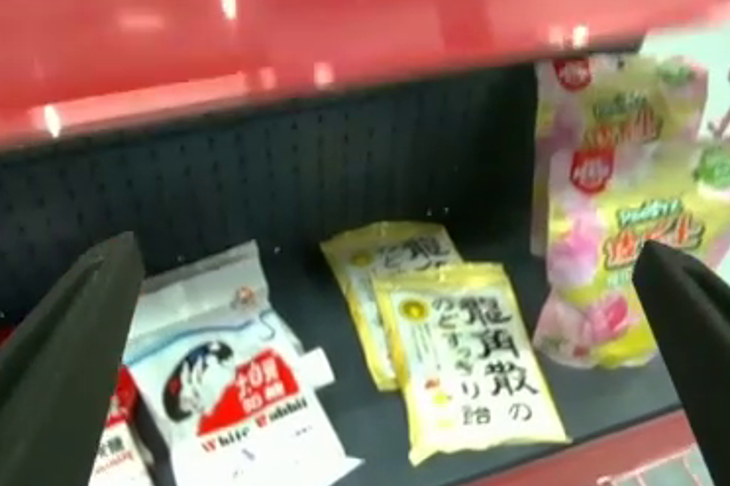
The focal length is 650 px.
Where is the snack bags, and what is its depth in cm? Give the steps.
Location: (473, 357)
Edge pixels: (396, 375), (530, 346)
Span in the image = sqrt((530 - 396)**2 + (375 - 346)**2) = 137 px
True span ~ 12.5 cm
Distance = focal length * true span / span in the image = 650 * 12.5 / 137 = 59.3 cm
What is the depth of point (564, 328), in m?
0.56
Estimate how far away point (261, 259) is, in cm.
65.5
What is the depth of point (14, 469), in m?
0.08
